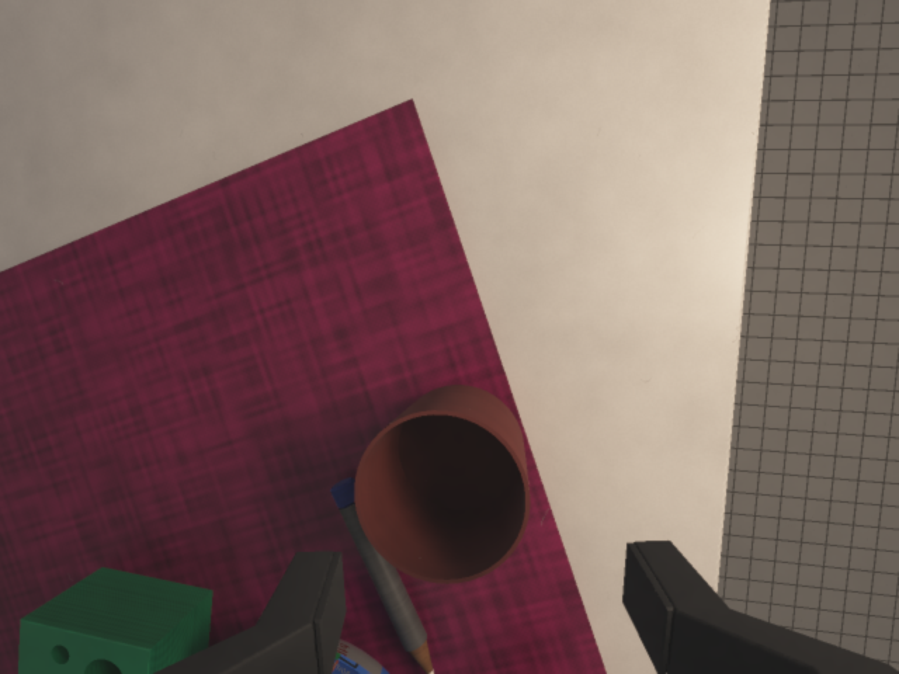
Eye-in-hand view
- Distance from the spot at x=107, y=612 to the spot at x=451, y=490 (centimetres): 17cm
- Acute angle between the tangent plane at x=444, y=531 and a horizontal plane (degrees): 89°
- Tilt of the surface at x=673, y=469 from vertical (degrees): 90°
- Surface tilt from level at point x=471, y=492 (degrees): 0°
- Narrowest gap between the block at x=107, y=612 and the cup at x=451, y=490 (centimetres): 12cm
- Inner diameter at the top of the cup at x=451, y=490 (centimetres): 6cm
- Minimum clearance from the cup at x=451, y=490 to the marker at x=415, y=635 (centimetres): 2cm
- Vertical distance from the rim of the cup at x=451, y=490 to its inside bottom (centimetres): 6cm
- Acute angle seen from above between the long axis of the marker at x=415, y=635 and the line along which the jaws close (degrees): 66°
